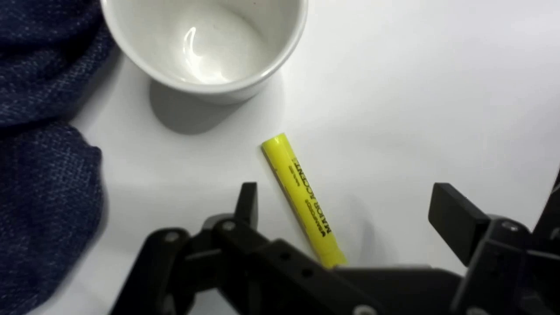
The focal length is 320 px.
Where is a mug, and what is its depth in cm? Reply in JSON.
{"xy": [208, 50], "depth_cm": 23.1}
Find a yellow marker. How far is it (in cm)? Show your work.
Location: (303, 201)
Endpoints: (292, 209), (315, 198)
Apparent size = √((315 − 292)² + (209 − 198)²) = 25 px
Physical size ≈ 1.9 cm
Depth = focal length × physical size ÷ apparent size = 320 × 1.9 ÷ 25 = 24.3 cm
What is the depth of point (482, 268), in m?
0.09
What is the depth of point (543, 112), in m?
0.26
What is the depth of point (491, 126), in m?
0.26
